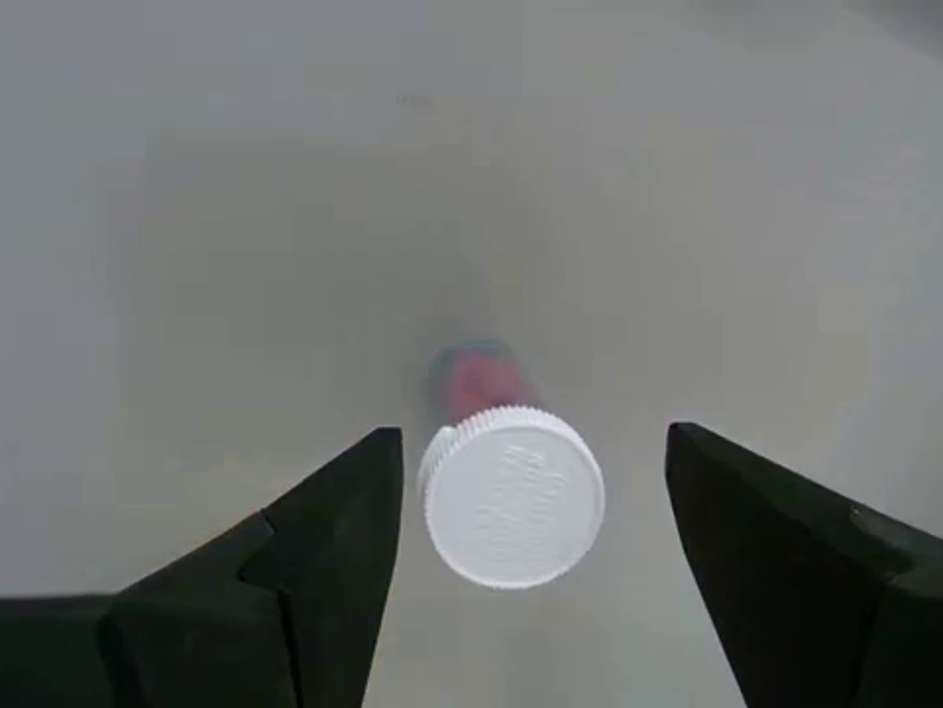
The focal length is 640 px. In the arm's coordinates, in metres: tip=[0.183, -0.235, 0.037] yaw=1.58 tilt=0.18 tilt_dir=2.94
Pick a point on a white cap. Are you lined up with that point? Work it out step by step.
White cap: pixel (511, 498)
Where the gripper would land: (548, 456)
Error right in the picture ≈ -0.007 m
Error up in the picture ≈ -0.002 m
Picture right, in the arm's axes = (cos(yaw), sin(yaw)) = (cos(1.58), sin(1.58)) = (-0.009, 1.000)
Picture up, in the arm's axes = (-sin(yaw), cos(yaw)) = (-1.000, -0.009)
Move = error right · picture right + error up · picture up = -0.007 · (-0.009, 1.000) + (-0.002) · (-1.000, -0.009) = (0.002, -0.007) m
New position = tip + move = (0.183, -0.235) + (0.002, -0.007) = (0.185, -0.242) m
Distance to move = √(0.002² + (-0.007)²) = 0.007 m
Lined up (within 0.02 m)? 0.007 < 0.02, so yes
